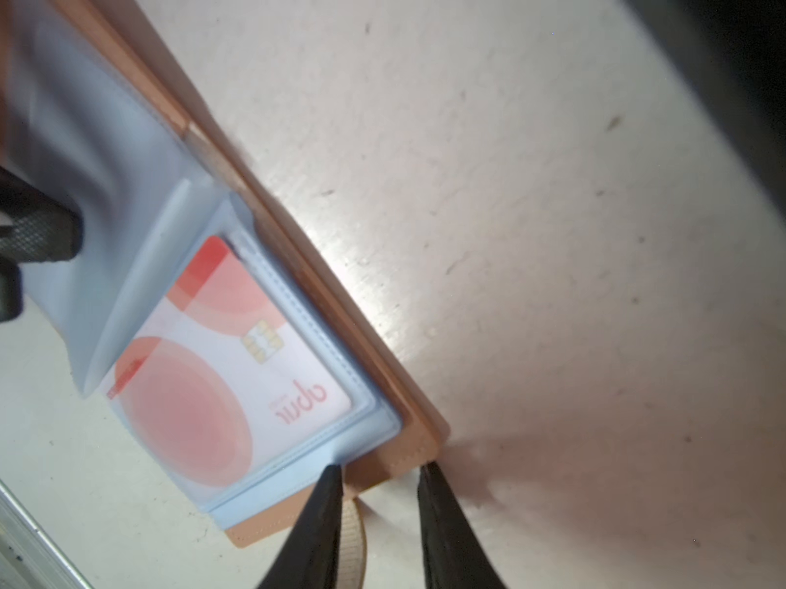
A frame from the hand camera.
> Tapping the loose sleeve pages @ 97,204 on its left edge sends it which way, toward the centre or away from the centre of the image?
toward the centre
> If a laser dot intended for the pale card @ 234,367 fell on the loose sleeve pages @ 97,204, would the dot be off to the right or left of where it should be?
left
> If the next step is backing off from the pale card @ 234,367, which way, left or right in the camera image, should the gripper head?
right
